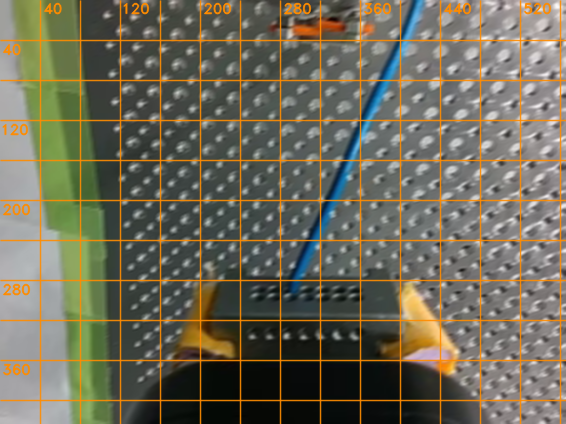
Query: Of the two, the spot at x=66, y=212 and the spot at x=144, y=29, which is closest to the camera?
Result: spot at x=144, y=29
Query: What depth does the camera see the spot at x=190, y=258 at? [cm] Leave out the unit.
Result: 44.5
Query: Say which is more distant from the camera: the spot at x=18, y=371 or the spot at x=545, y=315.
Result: spot at x=18, y=371
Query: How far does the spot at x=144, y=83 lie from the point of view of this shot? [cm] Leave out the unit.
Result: 39.6
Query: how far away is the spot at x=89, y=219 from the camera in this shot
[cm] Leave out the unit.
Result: 44.9
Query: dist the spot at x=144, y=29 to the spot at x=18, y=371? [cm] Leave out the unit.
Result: 36.9
